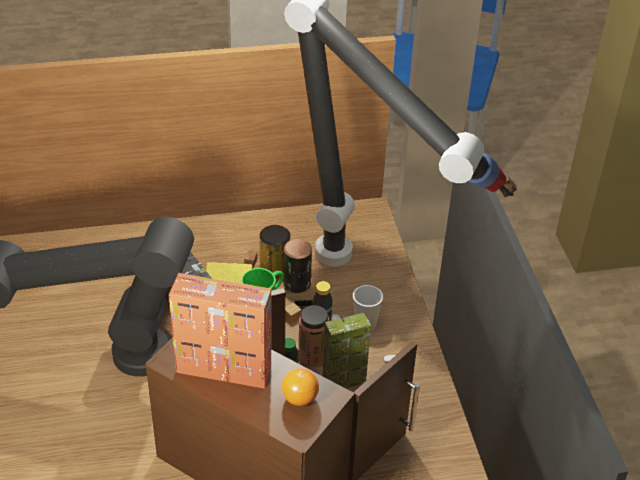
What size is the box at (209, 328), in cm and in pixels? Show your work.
Real size ≈ 17.9 cm
Edge pixels: (172, 322), (271, 339)
Apparent size = √((271 − 172)² + (339 − 322)²) = 100 px
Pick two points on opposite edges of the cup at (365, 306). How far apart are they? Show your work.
Real size ≈ 6.0 cm
Edge pixels: (354, 303), (379, 310)
Apparent size = √((379 − 354)² + (310 − 303)²) = 26 px
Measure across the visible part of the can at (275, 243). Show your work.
Real size ≈ 11.1 cm
Edge pixels: (275, 225), (275, 271)
Apparent size = 271 − 225 = 46 px
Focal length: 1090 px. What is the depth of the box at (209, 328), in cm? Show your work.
Distance = focal length × real size / apparent size = 1090 × 17.9 / 100 = 195.1 cm
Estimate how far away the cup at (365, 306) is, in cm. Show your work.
Distance = focal length × real size / apparent size = 1090 × 6.0 / 26 = 251.5 cm
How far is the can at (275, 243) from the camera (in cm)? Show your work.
Distance = focal length × real size / apparent size = 1090 × 11.1 / 46 = 263.0 cm
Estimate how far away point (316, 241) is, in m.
2.70
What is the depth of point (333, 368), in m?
2.33
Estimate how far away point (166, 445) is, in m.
2.19
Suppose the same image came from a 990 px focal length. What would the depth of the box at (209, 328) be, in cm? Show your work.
Distance = focal length × real size / apparent size = 990 × 17.9 / 100 = 177.2 cm
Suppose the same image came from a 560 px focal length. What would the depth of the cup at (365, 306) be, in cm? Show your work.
Distance = focal length × real size / apparent size = 560 × 6.0 / 26 = 129.2 cm
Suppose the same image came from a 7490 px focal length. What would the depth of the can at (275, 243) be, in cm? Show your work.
Distance = focal length × real size / apparent size = 7490 × 11.1 / 46 = 1807.4 cm
